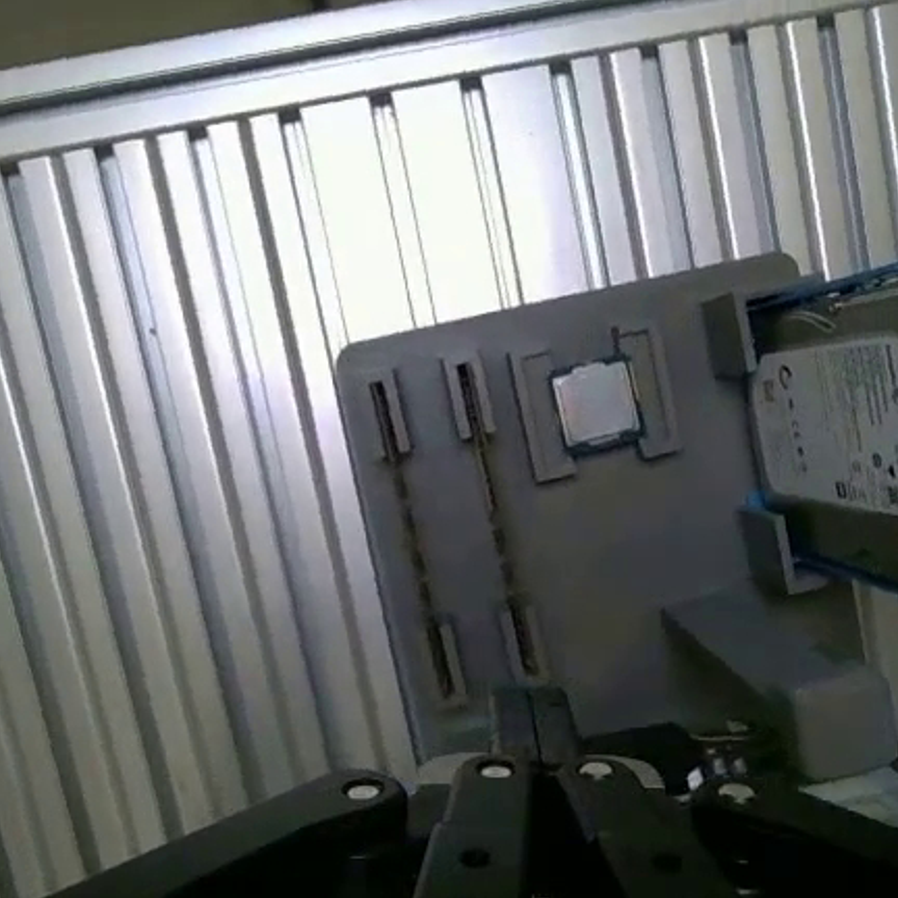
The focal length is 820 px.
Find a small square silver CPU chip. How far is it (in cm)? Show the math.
Position in the image: (593, 393)
Edges: (588, 365), (606, 446)
Size in pixels = sqrt((606 - 588)^2 + (446 - 365)^2) = 83 px
Physical size ≈ 3.5 cm
Distance from the camera = focal length * physical size / size in pixels = 820 * 3.5 / 83 = 34.6 cm
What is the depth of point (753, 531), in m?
0.354
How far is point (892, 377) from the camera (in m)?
0.251
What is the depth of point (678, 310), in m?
0.354
